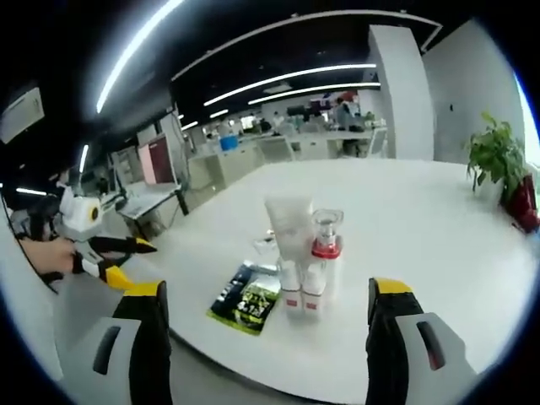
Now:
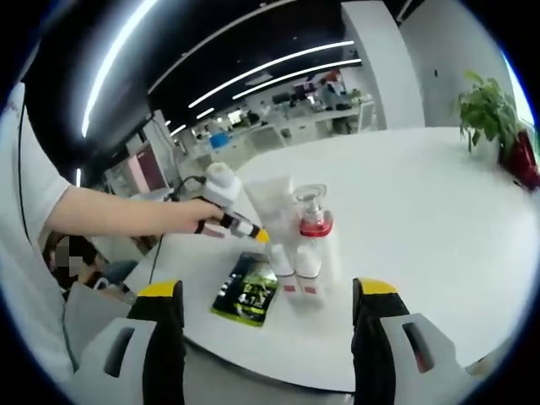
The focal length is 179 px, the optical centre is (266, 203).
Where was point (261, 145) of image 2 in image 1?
[269, 154]
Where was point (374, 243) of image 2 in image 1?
[373, 269]
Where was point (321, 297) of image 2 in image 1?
[319, 313]
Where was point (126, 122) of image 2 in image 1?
[143, 109]
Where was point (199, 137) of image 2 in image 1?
[209, 136]
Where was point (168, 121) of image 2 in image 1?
[181, 115]
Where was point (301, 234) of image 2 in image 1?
[312, 254]
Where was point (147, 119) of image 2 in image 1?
[167, 111]
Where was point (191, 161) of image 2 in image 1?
[199, 159]
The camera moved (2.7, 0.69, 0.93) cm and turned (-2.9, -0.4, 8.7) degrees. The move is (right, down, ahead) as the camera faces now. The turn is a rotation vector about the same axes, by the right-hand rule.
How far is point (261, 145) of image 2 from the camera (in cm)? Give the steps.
In image 1: (269, 154)
Lens distortion: small
Without the rotation = (269, 154) rotated by (2.9, 0.4, -8.7) degrees = (262, 144)
Parallax in x = 262 - 261 = 1 px, too small to triangulate
Depth ≈ 218.0 cm
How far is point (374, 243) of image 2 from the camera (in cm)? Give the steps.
In image 1: (373, 269)
Lens distortion: too large to triangulate
Depth ≈ 28.7 cm
